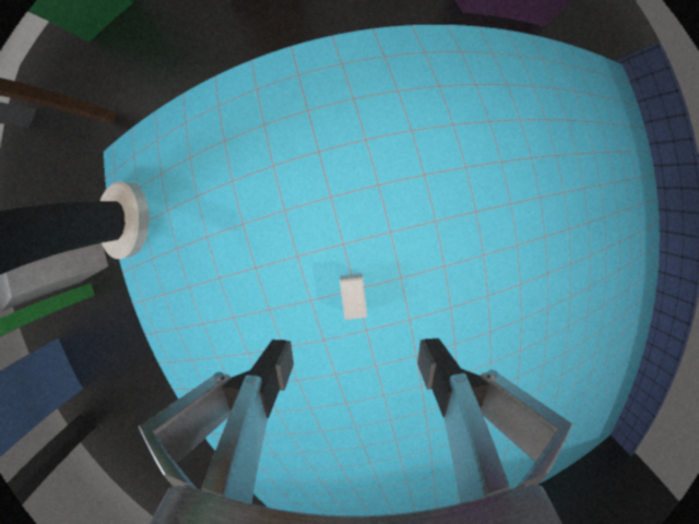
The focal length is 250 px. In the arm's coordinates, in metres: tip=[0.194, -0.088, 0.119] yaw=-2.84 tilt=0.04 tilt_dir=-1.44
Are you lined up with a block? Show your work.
Block: at (353, 296)
Going straight down, the gripper lands at: (354, 301)
Offset right in the picture ≈ -0.001 m
Offset up in the picture ≈ 0.003 m
Picture right, in the arm's axes = (cos(yaw), sin(yaw)) = (cos(-2.84), sin(-2.84)) = (-0.955, -0.297)
Picture up, in the arm's axes = (-sin(yaw), cos(yaw)) = (0.297, -0.955)
Move = offset right × picture right + offset up × picture up = -0.001 × (-0.955, -0.297) + 0.003 × (0.297, -0.955) = (0.002, -0.003) m
Target = tip + move = (0.194, -0.088) + (0.002, -0.003) = (0.196, -0.091) m
Length of the move = √(0.002² + (-0.003)²) = 0.004 m
Lined up (within 0.02 m)? 0.004 < 0.02, so yes
